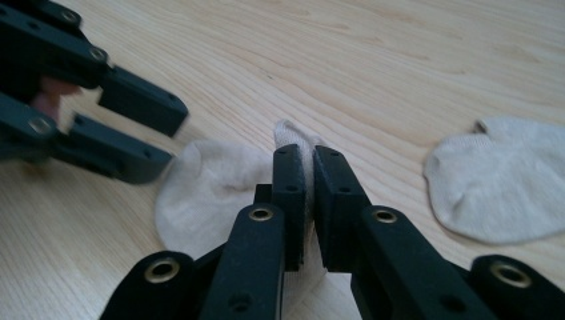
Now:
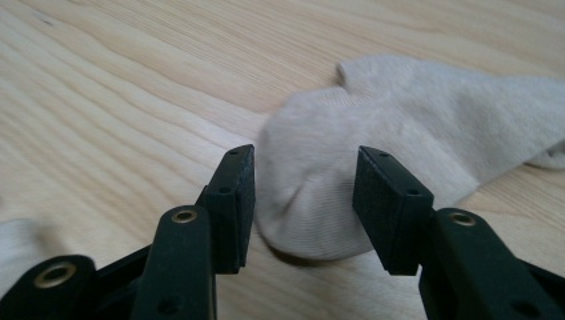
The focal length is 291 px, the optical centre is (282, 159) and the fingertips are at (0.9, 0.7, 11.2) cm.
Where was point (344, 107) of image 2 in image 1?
[489, 147]
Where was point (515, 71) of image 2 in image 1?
out of view
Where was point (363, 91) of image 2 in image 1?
[501, 139]
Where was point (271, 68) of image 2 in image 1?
[423, 119]
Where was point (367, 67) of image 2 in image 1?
[500, 123]
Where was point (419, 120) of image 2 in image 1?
[546, 162]
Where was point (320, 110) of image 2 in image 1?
[472, 147]
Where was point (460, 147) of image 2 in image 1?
out of view
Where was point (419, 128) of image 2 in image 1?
[546, 168]
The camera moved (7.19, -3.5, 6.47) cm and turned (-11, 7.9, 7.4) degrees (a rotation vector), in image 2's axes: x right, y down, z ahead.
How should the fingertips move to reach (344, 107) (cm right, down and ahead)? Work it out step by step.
Same point in image 1: (489, 147)
Lens distortion: small
With the camera's turn undone = (489, 147) rotated by (11, -7.9, -7.4) degrees = (433, 70)
Disparity in x = 433 - 344 = 89 px
Pixels from centre = 433 - 282 = 151 px
Depth = (focal length * move right - pixels from centre * move ahead) / disparity = (291 * 7.19 - 151 * 6.47) / 89 = (2092.29 - 976.97) / 89 = 1115.32 / 89 = 12.5 cm
Right of the camera = (x - centre x) * depth / focal length = (344 - 282) * 12.5 / 291 = 2.7 cm
Down from the camera = (y - centre y) * depth / focal length = (107 - 159) * 12.5 / 291 = -2.2 cm
From the fingertips = (right, down, depth) - fingertips = (2.7, -2.2, 12.5) - (0.9, 0.7, 11.2) = (1.8, -2.9, 1.3) cm
Would closing now pinch that exact spot? no
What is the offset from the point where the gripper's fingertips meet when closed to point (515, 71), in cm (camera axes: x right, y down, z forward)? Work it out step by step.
Same point in image 1: out of view, so can't triangulate
Estimated depth ≈ 15.7 cm
Right of the camera = (x - centre x) * depth / focal length = (515 - 282) * 15.7 / 291 = 12.6 cm
Down from the camera = (y - centre y) * depth / focal length = (71 - 159) * 15.7 / 291 = -4.7 cm
From the fingertips = (right, down, depth) - fingertips = (12.6, -4.7, 15.7) - (0.9, 0.7, 11.2) = (11.7, -5.4, 4.5) cm
Would closing now pinch that exact spot? no
